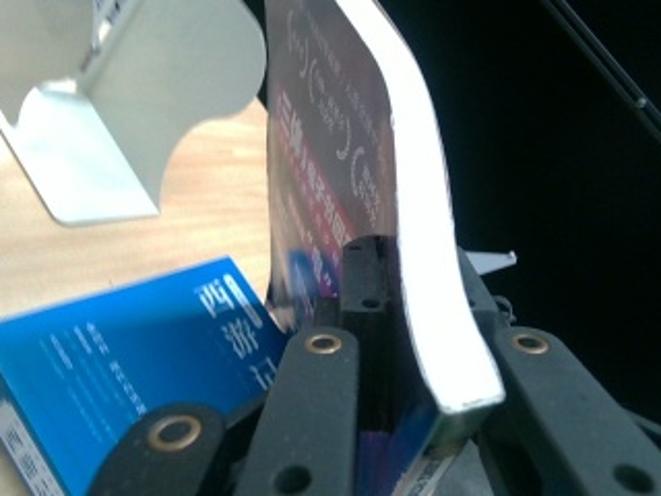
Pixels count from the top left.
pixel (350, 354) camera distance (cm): 7
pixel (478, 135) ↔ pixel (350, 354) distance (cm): 121
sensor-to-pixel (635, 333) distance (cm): 107
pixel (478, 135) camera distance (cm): 118
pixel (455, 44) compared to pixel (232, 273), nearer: pixel (232, 273)
